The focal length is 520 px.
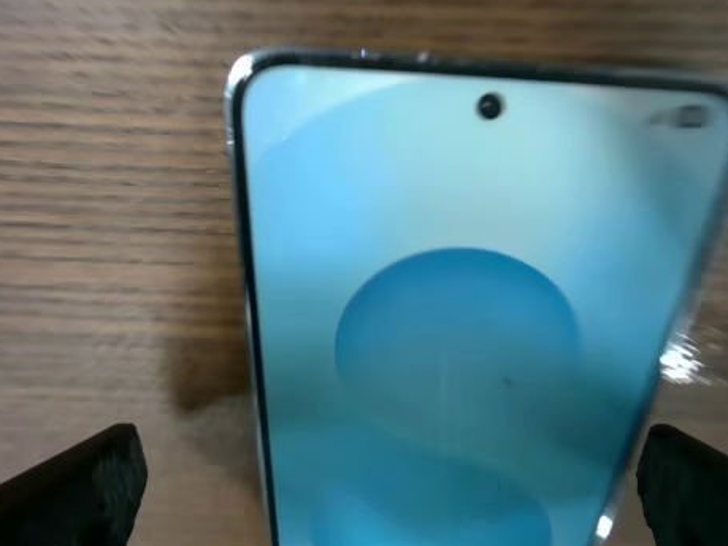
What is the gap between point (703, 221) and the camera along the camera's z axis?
72 millimetres

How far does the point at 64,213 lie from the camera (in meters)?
0.091

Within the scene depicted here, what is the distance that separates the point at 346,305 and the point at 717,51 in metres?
0.066

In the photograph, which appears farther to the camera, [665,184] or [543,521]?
[543,521]

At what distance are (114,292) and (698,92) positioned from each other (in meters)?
0.100

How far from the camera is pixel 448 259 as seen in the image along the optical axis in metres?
0.077

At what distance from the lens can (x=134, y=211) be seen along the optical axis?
90 millimetres

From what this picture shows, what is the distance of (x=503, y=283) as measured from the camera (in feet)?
0.257

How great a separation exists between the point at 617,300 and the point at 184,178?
0.072 m

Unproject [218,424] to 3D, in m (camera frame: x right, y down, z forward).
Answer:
(-0.031, 0.032, 0.111)

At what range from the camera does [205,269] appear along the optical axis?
9.3cm

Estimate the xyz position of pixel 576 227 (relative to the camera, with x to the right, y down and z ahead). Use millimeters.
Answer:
(31, -7, 74)

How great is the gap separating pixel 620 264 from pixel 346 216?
4.2 cm

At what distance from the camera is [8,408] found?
0.113m

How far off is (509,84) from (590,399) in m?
0.055

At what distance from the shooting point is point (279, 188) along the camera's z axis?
0.076 m

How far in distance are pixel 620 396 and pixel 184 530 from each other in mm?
106

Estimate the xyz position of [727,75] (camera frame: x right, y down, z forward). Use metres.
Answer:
(0.053, -0.029, 0.071)

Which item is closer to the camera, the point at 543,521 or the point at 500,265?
the point at 500,265

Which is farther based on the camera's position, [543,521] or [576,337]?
[543,521]

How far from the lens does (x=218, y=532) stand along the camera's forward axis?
12.8cm
